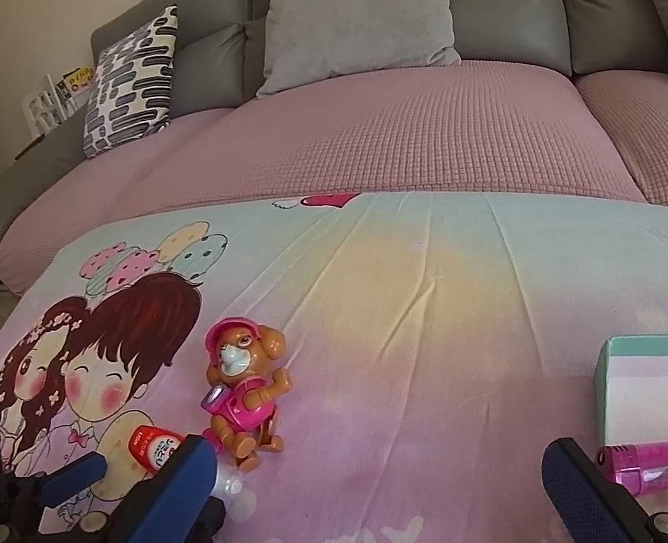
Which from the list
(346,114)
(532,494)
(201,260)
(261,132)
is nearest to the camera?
(532,494)

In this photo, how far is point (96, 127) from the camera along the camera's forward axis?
0.965m

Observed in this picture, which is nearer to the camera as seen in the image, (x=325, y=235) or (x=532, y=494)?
(x=532, y=494)

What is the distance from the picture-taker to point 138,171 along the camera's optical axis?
2.404 feet

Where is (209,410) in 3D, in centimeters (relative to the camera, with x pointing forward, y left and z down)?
(18.4, 6.4, 6.8)

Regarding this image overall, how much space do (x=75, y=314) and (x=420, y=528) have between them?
1.179 ft

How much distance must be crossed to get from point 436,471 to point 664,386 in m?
0.120

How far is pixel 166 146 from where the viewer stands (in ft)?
2.624

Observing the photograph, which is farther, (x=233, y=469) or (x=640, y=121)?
(x=640, y=121)

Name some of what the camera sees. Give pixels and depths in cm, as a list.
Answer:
- dog (244,391): 18.6 cm
- bottle (154,448): 18.2 cm

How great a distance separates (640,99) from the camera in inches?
16.74

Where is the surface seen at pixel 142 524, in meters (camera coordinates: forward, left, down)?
(0.064, 0.043, 0.051)

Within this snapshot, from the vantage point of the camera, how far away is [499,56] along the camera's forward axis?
66.7 cm

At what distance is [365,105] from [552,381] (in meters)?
0.465

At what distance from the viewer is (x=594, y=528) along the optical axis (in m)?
0.060

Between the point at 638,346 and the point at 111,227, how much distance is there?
23.01 inches

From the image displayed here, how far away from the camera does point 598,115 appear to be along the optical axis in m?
0.482

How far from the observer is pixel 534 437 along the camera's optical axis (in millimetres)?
147
